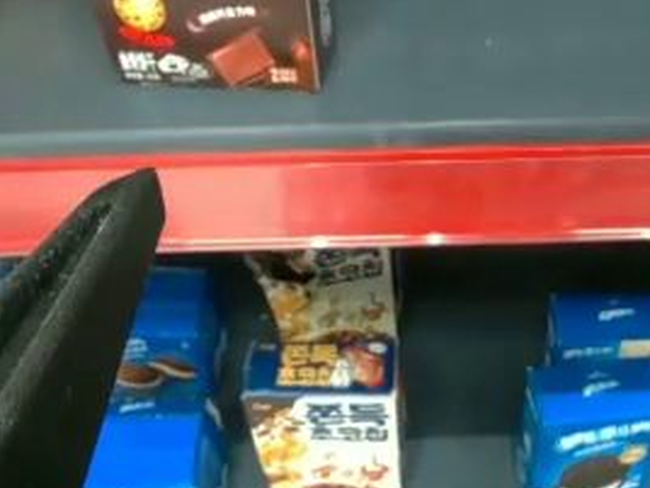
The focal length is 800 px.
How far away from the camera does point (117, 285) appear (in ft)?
0.369

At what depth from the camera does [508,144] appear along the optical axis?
0.296 metres

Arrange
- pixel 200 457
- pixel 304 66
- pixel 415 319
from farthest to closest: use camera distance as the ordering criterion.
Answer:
pixel 415 319 > pixel 200 457 > pixel 304 66

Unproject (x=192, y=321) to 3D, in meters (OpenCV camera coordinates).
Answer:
(-0.104, 0.062, 0.649)

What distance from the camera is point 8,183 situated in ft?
1.050

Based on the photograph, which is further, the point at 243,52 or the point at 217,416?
the point at 217,416

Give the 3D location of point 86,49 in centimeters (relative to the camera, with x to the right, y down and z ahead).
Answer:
(-10.3, -8.4, 36.1)

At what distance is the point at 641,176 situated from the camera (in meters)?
0.292

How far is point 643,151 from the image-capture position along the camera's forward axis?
0.289m

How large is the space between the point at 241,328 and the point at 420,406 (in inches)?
6.90

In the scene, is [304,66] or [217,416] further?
[217,416]

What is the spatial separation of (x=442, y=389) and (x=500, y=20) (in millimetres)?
389

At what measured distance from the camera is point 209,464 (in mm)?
601

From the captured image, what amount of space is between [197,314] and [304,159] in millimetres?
376

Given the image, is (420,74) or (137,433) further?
(137,433)

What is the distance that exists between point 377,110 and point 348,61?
0.036m

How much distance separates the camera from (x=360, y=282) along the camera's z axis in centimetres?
64.1

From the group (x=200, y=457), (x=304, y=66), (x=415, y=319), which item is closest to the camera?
(x=304, y=66)

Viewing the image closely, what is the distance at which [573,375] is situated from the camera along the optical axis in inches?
20.98

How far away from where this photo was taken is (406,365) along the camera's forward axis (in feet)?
2.253

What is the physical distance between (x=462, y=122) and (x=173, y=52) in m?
0.115

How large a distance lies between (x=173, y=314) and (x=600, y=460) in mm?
343

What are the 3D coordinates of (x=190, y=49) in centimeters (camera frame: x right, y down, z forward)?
(-5.2, -7.4, 31.6)
